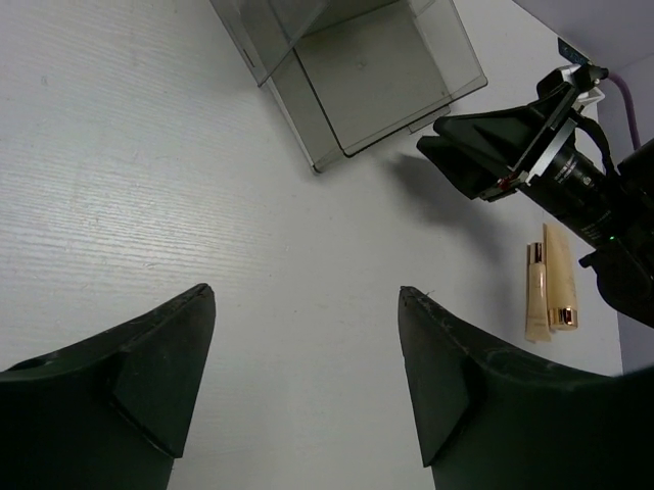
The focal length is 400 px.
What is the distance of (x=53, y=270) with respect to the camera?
25.9 cm

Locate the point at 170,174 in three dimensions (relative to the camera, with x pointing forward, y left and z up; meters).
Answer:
(0.307, 0.114, 0.057)

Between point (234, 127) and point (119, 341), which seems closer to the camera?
point (119, 341)

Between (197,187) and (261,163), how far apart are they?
60mm

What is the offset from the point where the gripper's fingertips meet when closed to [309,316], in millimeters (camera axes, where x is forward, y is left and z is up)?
(200, 3, -43)

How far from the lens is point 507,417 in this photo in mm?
67

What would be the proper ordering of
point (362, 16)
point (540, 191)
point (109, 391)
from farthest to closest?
point (362, 16), point (540, 191), point (109, 391)

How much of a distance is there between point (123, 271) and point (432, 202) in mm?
321

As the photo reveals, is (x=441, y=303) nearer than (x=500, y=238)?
Yes

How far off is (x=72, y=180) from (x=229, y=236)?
11.6cm

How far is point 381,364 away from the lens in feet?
1.251

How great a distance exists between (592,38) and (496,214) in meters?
0.428

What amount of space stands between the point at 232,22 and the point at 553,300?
488mm

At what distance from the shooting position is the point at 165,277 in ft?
0.964

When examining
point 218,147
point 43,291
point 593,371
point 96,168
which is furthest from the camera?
point 593,371

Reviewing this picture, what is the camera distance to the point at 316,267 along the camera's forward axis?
36.0 cm

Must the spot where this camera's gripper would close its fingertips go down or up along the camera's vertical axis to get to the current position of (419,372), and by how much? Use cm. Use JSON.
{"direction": "down", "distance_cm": 2.2}

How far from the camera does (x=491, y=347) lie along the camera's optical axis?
86 mm

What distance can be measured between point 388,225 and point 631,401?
37.2 cm

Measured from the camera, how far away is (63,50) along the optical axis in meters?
0.280

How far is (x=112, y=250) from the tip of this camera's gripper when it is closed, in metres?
0.191

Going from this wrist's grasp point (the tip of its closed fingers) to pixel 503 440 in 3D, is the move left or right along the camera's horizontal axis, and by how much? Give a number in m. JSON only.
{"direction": "right", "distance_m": 0.037}

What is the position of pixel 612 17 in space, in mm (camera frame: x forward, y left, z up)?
(628, -463, 365)

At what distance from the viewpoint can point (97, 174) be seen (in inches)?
11.04

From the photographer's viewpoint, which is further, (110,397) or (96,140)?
(96,140)

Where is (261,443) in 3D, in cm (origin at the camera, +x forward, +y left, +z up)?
(31.2, 4.5, -15.2)

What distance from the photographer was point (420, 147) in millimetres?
407
